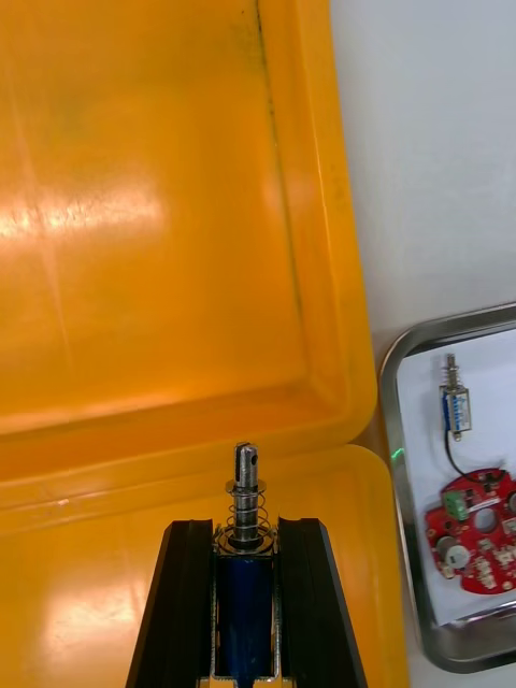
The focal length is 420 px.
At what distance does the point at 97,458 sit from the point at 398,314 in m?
0.208

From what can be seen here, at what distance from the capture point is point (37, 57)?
0.244 metres

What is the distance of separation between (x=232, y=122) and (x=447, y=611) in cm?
37.9

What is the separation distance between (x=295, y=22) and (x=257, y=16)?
3.15 inches

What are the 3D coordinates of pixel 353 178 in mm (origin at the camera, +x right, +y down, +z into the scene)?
(68, -100, 271)

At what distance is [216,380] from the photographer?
280 millimetres

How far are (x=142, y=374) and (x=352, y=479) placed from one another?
14.4cm

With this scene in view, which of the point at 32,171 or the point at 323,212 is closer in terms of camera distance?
the point at 323,212

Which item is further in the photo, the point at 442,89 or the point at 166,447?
the point at 442,89

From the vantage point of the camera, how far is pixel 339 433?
0.732 ft

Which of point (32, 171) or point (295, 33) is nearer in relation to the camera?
point (295, 33)

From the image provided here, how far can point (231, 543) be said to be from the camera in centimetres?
9.6

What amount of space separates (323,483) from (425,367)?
10.7 centimetres

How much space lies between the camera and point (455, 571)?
0.299 metres

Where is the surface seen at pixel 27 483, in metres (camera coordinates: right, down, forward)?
(-0.111, 0.076, 0.212)

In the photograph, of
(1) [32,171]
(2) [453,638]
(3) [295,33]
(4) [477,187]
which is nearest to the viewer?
(3) [295,33]

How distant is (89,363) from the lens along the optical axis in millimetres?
270

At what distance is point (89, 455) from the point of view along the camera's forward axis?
227 mm

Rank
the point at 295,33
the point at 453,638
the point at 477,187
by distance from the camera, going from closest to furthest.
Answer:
the point at 295,33 → the point at 477,187 → the point at 453,638

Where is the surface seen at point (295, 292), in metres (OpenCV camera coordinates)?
(0.031, -0.027, 0.277)

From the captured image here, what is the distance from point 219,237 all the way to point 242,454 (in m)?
0.192

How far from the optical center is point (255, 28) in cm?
25.3

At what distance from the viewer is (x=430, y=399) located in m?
0.294
